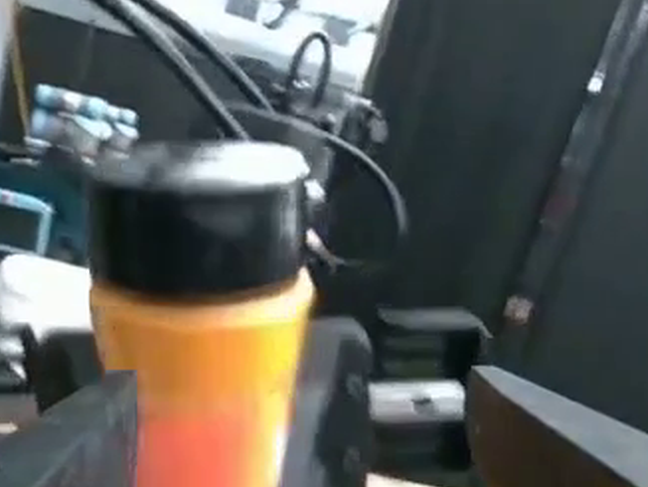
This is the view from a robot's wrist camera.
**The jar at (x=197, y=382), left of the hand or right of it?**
Left.

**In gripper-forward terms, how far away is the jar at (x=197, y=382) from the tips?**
About 0.016 m.

